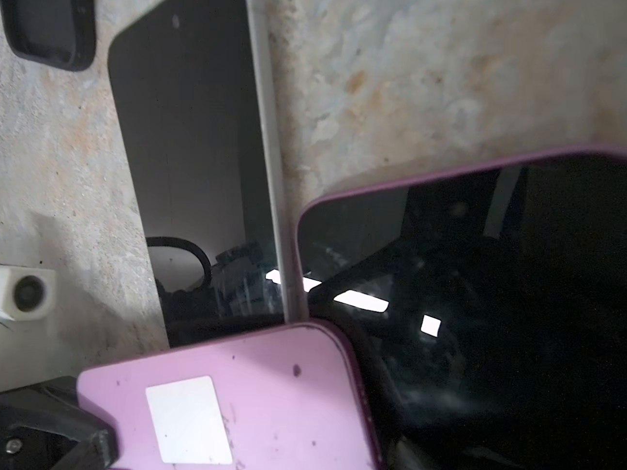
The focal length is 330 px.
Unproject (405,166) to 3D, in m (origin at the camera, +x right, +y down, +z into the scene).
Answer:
(0.021, -0.015, 0.091)

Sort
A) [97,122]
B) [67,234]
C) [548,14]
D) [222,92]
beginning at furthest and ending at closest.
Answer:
[67,234] → [97,122] → [222,92] → [548,14]

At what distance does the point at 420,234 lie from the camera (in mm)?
82

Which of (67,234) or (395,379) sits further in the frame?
(67,234)

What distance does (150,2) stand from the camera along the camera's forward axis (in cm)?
11.7

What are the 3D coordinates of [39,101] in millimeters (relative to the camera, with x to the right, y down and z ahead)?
(-157, -74, 166)

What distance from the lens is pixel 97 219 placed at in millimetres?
164

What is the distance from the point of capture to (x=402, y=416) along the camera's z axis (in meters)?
0.094

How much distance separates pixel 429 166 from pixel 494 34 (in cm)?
2.5

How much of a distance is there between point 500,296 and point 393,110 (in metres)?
0.047

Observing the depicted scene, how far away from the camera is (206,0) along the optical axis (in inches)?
3.67

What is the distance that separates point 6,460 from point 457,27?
0.239 metres

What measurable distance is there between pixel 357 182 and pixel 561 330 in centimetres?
5.3

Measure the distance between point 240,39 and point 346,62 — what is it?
0.094 ft

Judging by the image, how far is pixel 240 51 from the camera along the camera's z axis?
0.302 feet

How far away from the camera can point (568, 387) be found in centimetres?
7.6

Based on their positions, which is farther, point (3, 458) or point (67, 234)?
point (67, 234)

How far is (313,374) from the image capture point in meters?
0.092

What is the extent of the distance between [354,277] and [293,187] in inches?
1.31

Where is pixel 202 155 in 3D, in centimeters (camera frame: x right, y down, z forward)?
(-3.8, -2.5, 10.6)

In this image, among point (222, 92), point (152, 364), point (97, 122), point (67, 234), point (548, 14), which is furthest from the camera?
point (67, 234)

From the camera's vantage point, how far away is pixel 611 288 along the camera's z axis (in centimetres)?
7.1
